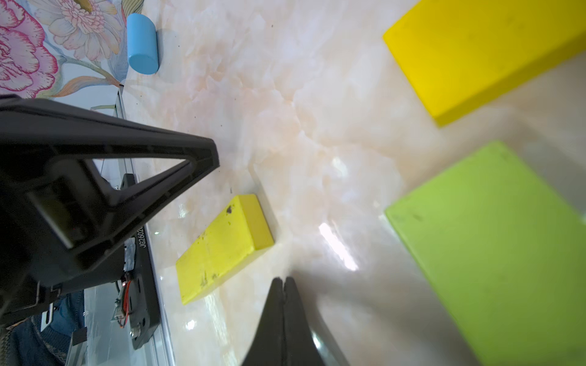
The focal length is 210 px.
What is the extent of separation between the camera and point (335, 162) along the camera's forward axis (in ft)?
0.280

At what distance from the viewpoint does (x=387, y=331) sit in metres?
0.069

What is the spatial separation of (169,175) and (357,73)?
0.102m

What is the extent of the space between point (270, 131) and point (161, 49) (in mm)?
223

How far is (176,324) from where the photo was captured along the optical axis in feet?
0.576

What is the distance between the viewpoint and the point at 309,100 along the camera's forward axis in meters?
0.096

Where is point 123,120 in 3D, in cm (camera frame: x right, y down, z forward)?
(-7.2, -2.3, 9.0)

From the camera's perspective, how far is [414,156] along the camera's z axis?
0.067 m

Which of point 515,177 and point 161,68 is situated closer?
point 515,177

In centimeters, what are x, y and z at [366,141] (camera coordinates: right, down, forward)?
(3.0, -1.3, 7.7)

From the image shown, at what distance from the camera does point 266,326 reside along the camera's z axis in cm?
6.7

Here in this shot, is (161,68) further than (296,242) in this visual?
Yes

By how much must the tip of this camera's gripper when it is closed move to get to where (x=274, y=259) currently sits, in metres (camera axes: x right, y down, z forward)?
(-0.007, -0.011, 0.010)

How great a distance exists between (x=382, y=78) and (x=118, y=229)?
0.408 feet

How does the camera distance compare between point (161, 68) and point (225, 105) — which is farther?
point (161, 68)

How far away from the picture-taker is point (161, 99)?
229 millimetres

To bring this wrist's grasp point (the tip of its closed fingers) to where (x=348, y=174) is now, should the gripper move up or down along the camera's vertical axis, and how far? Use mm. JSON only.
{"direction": "up", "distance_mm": 51}

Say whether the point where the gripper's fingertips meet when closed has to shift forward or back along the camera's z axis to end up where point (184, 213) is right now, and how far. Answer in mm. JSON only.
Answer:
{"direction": "forward", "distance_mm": 81}

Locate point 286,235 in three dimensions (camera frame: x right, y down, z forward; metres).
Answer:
(0.000, 0.027, 0.100)

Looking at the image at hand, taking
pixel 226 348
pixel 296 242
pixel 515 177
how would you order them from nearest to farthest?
pixel 515 177 < pixel 296 242 < pixel 226 348

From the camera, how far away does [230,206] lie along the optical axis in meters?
0.104

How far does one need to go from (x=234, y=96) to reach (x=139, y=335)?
0.800ft

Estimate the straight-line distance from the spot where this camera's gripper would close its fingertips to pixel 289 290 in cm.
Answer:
1.4

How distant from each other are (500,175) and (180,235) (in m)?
0.200

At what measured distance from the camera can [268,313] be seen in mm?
72

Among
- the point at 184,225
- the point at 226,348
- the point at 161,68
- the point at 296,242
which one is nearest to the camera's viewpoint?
the point at 296,242

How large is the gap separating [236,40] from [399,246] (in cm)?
14.8
